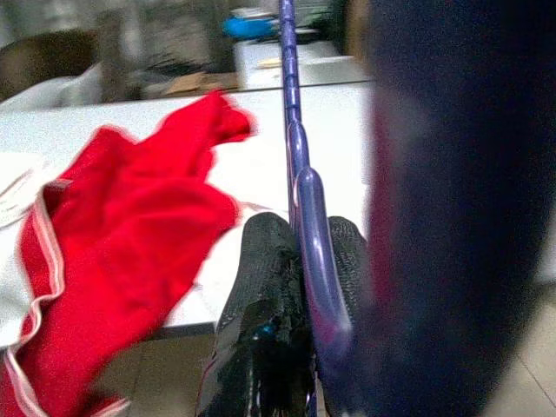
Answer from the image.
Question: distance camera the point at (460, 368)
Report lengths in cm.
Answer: 6.2cm

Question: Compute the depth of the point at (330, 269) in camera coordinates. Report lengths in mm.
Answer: 71mm

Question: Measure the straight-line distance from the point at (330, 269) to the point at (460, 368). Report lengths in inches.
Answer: 1.1in

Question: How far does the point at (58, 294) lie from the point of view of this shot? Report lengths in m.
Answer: 0.330m

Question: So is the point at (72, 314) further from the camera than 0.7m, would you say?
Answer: no

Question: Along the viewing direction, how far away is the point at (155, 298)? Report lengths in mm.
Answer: 329mm

